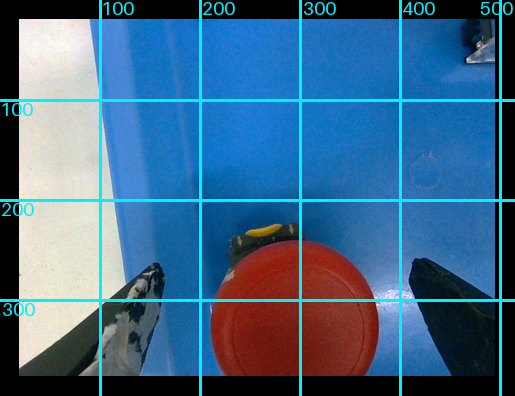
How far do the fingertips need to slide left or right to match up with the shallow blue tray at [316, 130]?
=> right by 1.6 centimeters
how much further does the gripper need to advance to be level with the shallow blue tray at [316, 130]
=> 6.6 centimeters
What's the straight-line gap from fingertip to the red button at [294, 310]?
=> 2.7 centimeters
